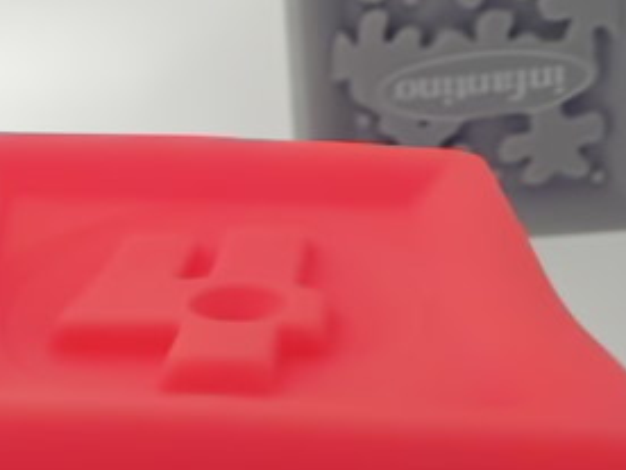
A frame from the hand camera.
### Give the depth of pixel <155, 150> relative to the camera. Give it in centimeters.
10.2

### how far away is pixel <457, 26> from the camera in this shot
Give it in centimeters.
17.6

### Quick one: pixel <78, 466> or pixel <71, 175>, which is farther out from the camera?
pixel <71, 175>

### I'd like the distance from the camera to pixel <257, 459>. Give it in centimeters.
6.9

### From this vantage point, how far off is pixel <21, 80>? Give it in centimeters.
22.5

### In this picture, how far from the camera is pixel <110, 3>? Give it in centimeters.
22.0

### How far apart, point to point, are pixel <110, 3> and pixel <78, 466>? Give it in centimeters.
16.5

